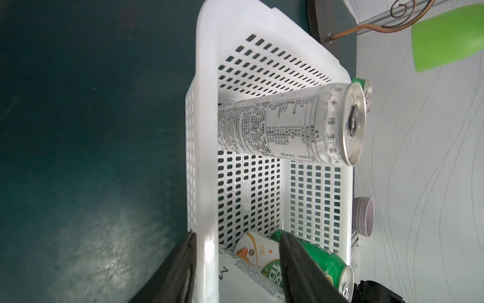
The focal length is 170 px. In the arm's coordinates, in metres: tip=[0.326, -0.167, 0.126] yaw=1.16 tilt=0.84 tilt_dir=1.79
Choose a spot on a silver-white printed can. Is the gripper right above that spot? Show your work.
Silver-white printed can: at (306, 124)
Spot straight below the gripper: (167, 197)
Error right in the picture ≈ 0.044 m
Error up in the picture ≈ 0.064 m
Picture right, in the arm's axes = (cos(yaw), sin(yaw)) = (cos(1.16), sin(1.16)) = (0.399, 0.917)
Picture up, in the arm's axes = (-sin(yaw), cos(yaw)) = (-0.917, 0.399)
Move = error right × picture right + error up × picture up = 0.044 × (0.399, 0.917) + 0.064 × (-0.917, 0.399) = (-0.041, 0.066) m
New position = tip + move = (0.326, -0.167) + (-0.041, 0.066) = (0.285, -0.101) m
Distance to move = √((-0.041)² + 0.066²) = 0.078 m
Lined up (within 0.02 m)? 0.078 ≥ 0.02, so no
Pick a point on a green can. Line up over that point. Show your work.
Green can: at (328, 260)
Spot straight below the gripper: (167, 197)
Error right in the picture ≈ 0.160 m
Error up in the picture ≈ -0.085 m
Picture right, in the arm's axes = (cos(yaw), sin(yaw)) = (cos(1.16), sin(1.16)) = (0.399, 0.917)
Picture up, in the arm's axes = (-sin(yaw), cos(yaw)) = (-0.917, 0.399)
Move = error right × picture right + error up × picture up = 0.160 × (0.399, 0.917) + (-0.085) × (-0.917, 0.399) = (0.142, 0.113) m
New position = tip + move = (0.326, -0.167) + (0.142, 0.113) = (0.468, -0.054) m
Distance to move = √(0.142² + 0.113²) = 0.181 m
Lined up to begin with (within 0.02 m)? 0.181 ≥ 0.02, so no
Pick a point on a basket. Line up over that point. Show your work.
Basket: at (259, 57)
Spot straight below the gripper: (167, 197)
Error right in the picture ≈ 0.049 m
Error up in the picture ≈ 0.122 m
Picture right, in the arm's axes = (cos(yaw), sin(yaw)) = (cos(1.16), sin(1.16)) = (0.399, 0.917)
Picture up, in the arm's axes = (-sin(yaw), cos(yaw)) = (-0.917, 0.399)
Move = error right × picture right + error up × picture up = 0.049 × (0.399, 0.917) + 0.122 × (-0.917, 0.399) = (-0.092, 0.094) m
New position = tip + move = (0.326, -0.167) + (-0.092, 0.094) = (0.234, -0.073) m
Distance to move = √((-0.092)² + 0.094²) = 0.132 m
Lined up to begin with (within 0.02 m)? 0.132 ≥ 0.02, so no
